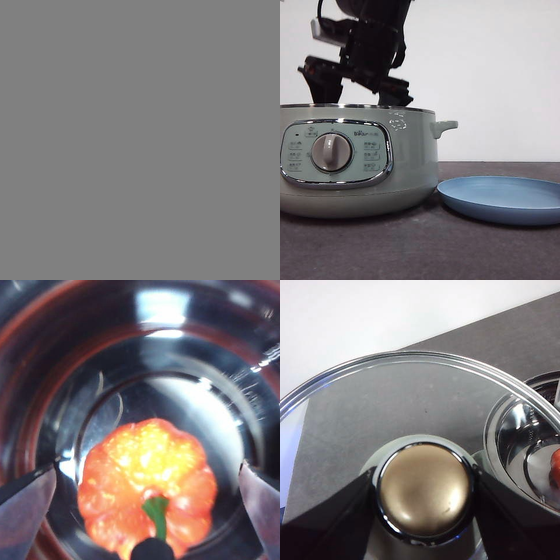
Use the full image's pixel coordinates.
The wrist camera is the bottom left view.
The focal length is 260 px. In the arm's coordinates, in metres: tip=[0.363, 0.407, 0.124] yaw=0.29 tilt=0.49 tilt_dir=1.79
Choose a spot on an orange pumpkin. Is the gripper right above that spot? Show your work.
Orange pumpkin: pixel (147, 478)
Where the gripper would land: (148, 469)
Gap right in the image ~ 0.000 m
Gap up in the image ~ -0.004 m
Image right, in the arm's axes = (cos(yaw), sin(yaw)) = (cos(0.29), sin(0.29)) = (0.958, 0.286)
Image up, in the arm's axes = (-sin(yaw), cos(yaw)) = (-0.286, 0.958)
Move = gap right * image right + gap up * image up = 0.000 * (0.958, 0.286) + (-0.004) * (-0.286, 0.958) = (0.001, -0.004) m
Target = tip + move = (0.363, 0.407) + (0.001, -0.004) = (0.364, 0.403) m
Distance to move = sqrt(0.001**2 + (-0.004)**2) = 0.004 m
Lined up (within 0.02 m)? 0.004 < 0.02, so yes
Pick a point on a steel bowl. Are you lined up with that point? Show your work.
Steel bowl: pixel (202, 349)
Where the gripper would land: (148, 469)
Gap right in the image ~ 0.040 m
Gap up in the image ~ 0.083 m
Image right, in the arm's axes = (cos(yaw), sin(yaw)) = (cos(0.29), sin(0.29)) = (0.958, 0.286)
Image up, in the arm's axes = (-sin(yaw), cos(yaw)) = (-0.286, 0.958)
Move = gap right * image right + gap up * image up = 0.040 * (0.958, 0.286) + 0.083 * (-0.286, 0.958) = (0.015, 0.091) m
Target = tip + move = (0.363, 0.407) + (0.015, 0.091) = (0.378, 0.498) m
Distance to move = sqrt(0.015**2 + 0.091**2) = 0.092 m
Lined up (within 0.02 m)? 0.092 >= 0.02, so no
